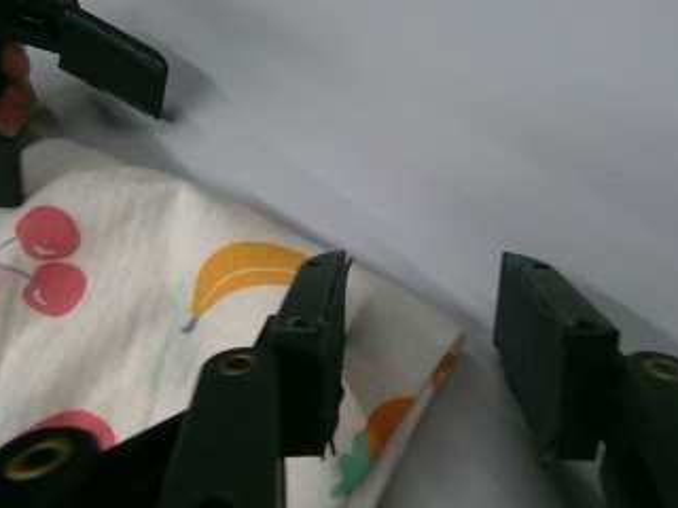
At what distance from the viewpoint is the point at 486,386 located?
0.352ft

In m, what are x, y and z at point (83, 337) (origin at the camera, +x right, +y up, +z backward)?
(-0.068, -0.022, -0.129)

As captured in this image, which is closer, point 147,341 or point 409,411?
point 409,411

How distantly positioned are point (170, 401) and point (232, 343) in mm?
22

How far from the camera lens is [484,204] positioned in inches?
5.04

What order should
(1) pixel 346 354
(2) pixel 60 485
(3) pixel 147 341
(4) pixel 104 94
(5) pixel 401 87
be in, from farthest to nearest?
1. (4) pixel 104 94
2. (5) pixel 401 87
3. (3) pixel 147 341
4. (1) pixel 346 354
5. (2) pixel 60 485

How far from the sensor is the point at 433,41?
6.44 inches

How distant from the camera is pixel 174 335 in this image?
0.420 feet

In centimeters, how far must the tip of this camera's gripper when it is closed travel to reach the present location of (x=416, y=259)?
1.7

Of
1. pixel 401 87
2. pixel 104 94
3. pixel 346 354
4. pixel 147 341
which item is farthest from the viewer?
pixel 104 94

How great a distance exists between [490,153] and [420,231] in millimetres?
33

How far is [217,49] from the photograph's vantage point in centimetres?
20.7

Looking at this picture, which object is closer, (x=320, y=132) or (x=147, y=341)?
(x=147, y=341)

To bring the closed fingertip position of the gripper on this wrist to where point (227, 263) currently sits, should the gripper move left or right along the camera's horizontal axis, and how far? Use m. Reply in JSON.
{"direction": "left", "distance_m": 0.047}

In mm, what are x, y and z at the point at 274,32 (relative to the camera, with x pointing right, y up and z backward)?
(-27, 94, -198)

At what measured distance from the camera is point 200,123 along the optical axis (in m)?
0.187

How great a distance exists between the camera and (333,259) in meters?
0.092

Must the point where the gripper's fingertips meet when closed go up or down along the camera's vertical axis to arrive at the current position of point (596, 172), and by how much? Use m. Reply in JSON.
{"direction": "up", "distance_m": 0.029}

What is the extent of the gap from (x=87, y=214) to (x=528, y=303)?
0.386 ft

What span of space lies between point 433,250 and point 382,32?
97 millimetres

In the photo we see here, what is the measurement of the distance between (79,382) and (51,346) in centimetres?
1.3

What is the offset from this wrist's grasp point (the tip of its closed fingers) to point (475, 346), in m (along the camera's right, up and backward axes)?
(0.016, -0.016, -0.001)

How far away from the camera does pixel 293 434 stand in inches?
2.84

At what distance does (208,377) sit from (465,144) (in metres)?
0.107

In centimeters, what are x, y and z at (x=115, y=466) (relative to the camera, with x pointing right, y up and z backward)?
(-2.8, -2.7, -6.0)

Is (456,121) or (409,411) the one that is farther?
(456,121)

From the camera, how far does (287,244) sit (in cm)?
12.3
